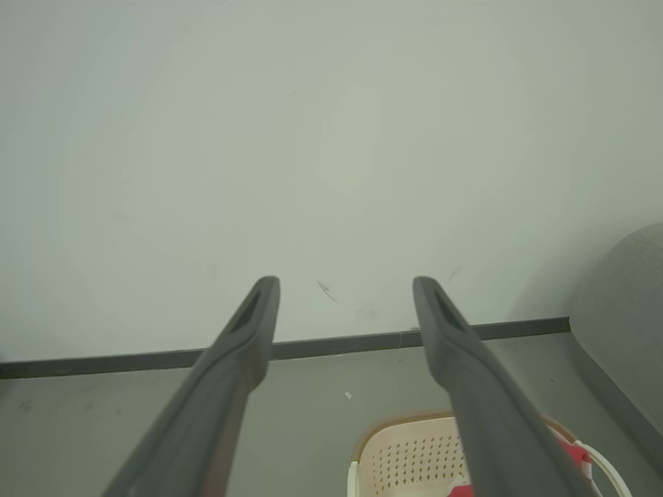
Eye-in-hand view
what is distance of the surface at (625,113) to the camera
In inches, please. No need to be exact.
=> 19 in.
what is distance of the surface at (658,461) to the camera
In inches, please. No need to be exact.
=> 17 in.
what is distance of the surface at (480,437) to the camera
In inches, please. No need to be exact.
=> 3 in.
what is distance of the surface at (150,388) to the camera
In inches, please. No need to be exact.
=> 25 in.
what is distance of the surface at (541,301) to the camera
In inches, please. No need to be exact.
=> 27 in.
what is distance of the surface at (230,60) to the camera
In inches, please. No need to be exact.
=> 18 in.
